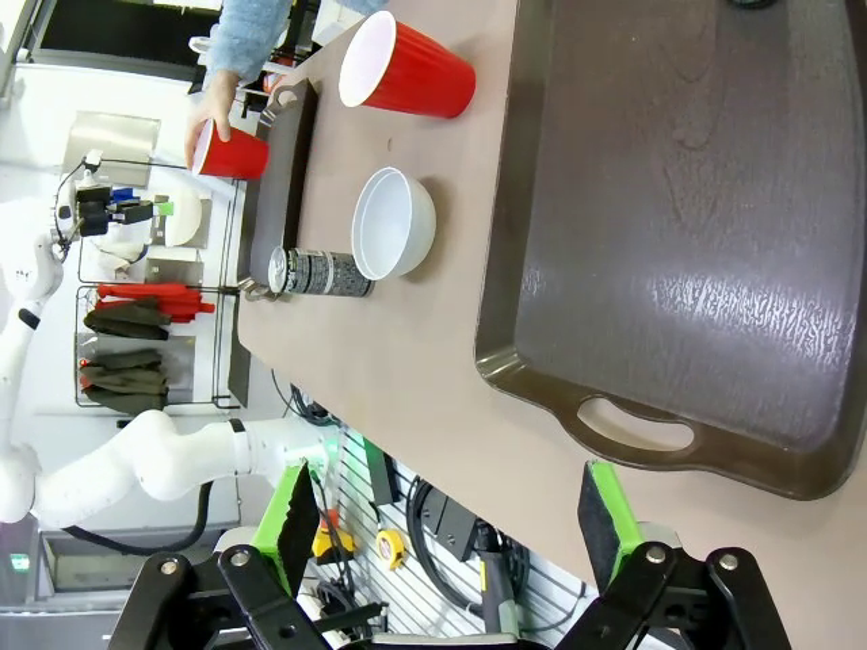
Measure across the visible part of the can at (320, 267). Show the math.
Actual span ≈ 4.7 cm
Edges: (320, 294), (321, 252)
Span in the image = √((321 - 320)² + (294 - 252)²) = 42 px
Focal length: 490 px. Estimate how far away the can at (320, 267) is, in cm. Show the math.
Depth = focal length · actual span / span in the image = 490 · 4.7 / 42 = 54.8 cm
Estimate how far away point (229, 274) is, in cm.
389.0
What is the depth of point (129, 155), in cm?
320.8
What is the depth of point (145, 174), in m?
3.323
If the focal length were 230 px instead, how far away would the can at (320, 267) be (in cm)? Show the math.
Depth = focal length · actual span / span in the image = 230 · 4.7 / 42 = 25.7 cm
